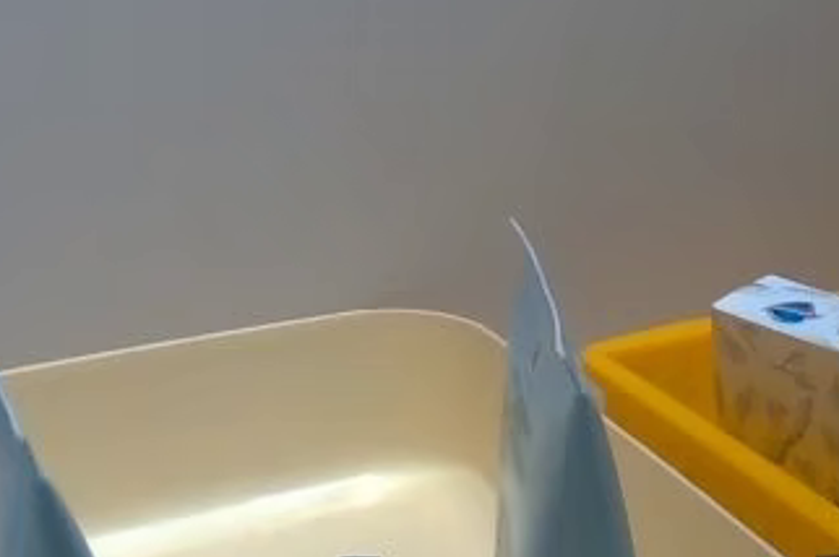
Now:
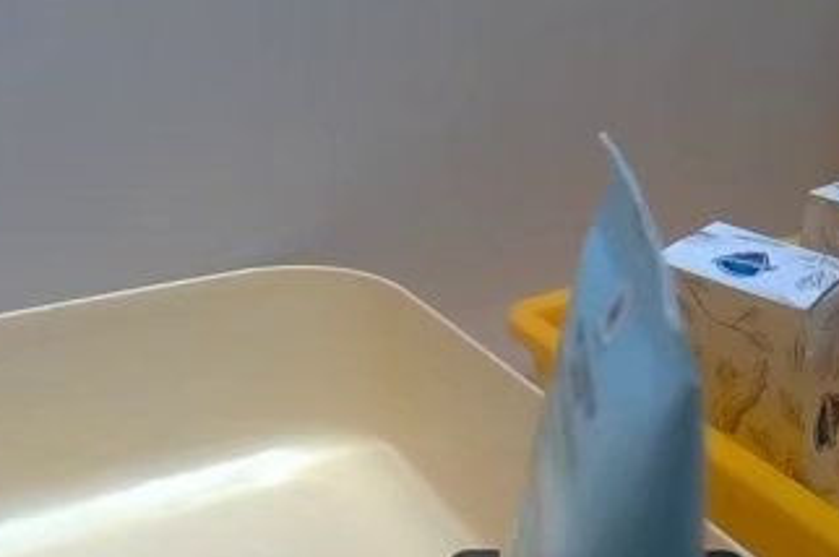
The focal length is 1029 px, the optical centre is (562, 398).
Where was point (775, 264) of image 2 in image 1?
[820, 312]
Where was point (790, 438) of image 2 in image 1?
[833, 469]
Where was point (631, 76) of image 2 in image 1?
[697, 143]
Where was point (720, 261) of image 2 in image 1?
[770, 309]
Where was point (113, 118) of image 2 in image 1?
[243, 179]
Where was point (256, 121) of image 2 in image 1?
[364, 182]
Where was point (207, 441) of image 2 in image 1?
[310, 463]
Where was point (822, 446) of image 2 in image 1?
out of view
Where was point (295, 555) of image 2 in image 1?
out of view
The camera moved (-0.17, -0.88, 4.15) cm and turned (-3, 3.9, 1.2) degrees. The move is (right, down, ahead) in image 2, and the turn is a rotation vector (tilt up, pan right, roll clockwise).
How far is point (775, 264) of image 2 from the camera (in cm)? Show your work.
Same point in image 1: (820, 312)
Lens distortion: small
With the camera's turn undone = (820, 312) rotated by (3, -3.9, -1.2) degrees = (746, 254)
Parallax in x = 746 − 775 = -29 px
Pixels from centre = 746 − 562 = 184 px
Depth = (focal length × move right − pixels from centre × move ahead) ÷ parallax = (1029 × (-0.17) − 184 × 4.15) ÷ (-29) = (-174.93 − 763.6) ÷ (-29) = -938.53 ÷ (-29) = 32.4 cm
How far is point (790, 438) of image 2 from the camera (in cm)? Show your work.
Same point in image 1: (833, 469)
Lens distortion: small
With the camera's turn undone = (833, 469) rotated by (3, -3.9, -1.2) degrees = (760, 409)
Parallax in x = 760 − 790 = -30 px
Pixels from centre = 760 − 562 = 198 px
Depth = (focal length × move right − pixels from centre × move ahead) ÷ parallax = (1029 × (-0.17) − 198 × 4.15) ÷ (-30) = (-174.93 − 821.7) ÷ (-30) = -996.63 ÷ (-30) = 33.2 cm
